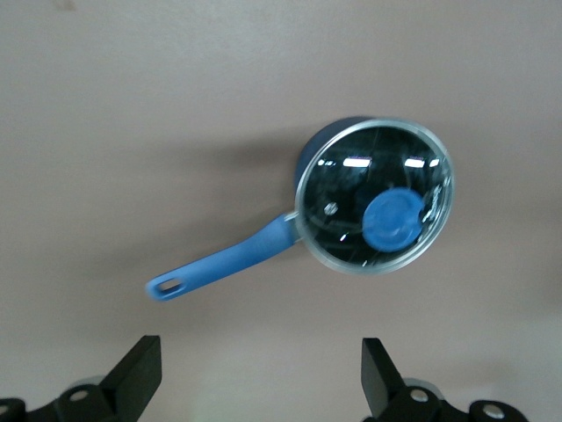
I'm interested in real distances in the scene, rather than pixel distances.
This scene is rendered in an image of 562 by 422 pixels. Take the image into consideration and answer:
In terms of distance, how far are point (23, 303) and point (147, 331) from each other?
0.164m

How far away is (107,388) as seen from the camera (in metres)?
0.113

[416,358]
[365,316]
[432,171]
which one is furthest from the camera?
[416,358]

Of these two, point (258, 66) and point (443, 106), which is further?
point (443, 106)

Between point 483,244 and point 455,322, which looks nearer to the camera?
point 483,244

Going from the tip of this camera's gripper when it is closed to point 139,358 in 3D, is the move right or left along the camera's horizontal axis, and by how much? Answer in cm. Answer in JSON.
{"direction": "left", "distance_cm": 4.4}

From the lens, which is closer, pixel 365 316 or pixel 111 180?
pixel 111 180

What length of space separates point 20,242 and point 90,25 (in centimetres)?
27.3

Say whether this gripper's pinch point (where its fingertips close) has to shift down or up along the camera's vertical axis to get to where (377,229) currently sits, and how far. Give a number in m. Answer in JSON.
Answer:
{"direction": "up", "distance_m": 0.048}

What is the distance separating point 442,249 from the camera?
0.492 m

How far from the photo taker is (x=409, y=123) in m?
0.340

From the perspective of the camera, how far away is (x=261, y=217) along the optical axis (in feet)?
1.455

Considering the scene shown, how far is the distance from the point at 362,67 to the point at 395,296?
32.8cm

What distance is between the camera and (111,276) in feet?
1.476

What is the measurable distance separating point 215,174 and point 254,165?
48mm

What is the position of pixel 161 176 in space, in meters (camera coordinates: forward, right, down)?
(0.410, -0.148, -0.047)

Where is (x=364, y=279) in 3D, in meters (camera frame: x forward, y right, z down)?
(0.496, 0.118, 0.094)

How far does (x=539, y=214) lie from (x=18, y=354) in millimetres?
772

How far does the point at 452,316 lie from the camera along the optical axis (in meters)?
0.540

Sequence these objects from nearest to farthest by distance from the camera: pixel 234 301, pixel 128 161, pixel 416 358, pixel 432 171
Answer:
pixel 432 171, pixel 128 161, pixel 234 301, pixel 416 358

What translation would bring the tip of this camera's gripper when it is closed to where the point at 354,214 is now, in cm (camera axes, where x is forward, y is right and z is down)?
(20.0, 8.6, -6.2)

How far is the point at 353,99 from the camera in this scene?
0.403m

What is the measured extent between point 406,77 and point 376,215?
19.0 cm

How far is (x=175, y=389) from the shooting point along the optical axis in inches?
20.90

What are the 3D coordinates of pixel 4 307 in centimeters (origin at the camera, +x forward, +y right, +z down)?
(44.9, -37.1, 12.3)

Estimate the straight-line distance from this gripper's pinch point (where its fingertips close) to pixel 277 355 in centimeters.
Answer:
39.7

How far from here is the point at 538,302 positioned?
1.801ft
